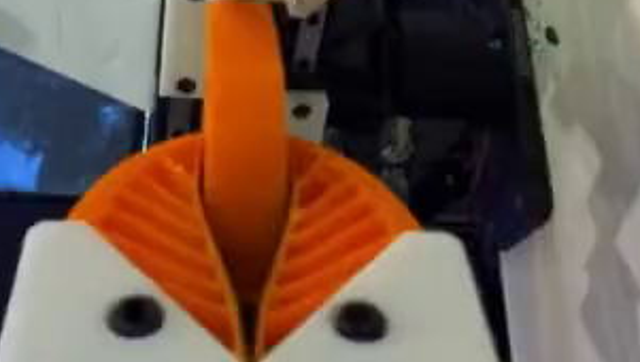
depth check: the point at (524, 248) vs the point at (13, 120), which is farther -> point at (13, 120)
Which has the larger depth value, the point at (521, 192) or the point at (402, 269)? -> point at (521, 192)
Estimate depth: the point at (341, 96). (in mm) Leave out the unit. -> 411
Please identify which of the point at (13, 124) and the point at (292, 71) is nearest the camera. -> point at (292, 71)
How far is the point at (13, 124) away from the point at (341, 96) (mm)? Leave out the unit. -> 2010
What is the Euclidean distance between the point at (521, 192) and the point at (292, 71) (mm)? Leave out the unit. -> 165
